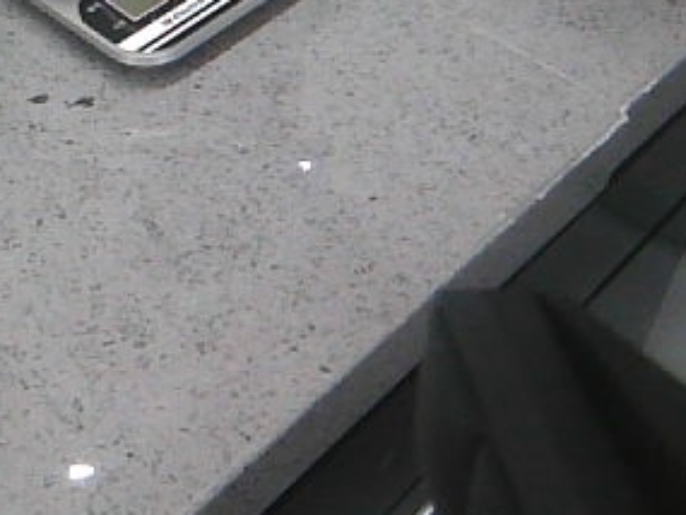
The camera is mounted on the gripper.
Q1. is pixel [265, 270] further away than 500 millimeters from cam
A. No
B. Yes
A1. A

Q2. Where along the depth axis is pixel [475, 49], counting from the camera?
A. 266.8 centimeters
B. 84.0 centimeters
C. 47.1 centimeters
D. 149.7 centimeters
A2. C

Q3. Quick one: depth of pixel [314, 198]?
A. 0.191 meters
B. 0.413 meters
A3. B

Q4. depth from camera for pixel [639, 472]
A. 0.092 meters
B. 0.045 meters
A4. A

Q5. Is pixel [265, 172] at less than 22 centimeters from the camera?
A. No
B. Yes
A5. A

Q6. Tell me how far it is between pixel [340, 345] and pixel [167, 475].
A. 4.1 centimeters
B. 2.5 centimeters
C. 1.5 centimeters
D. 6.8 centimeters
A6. D

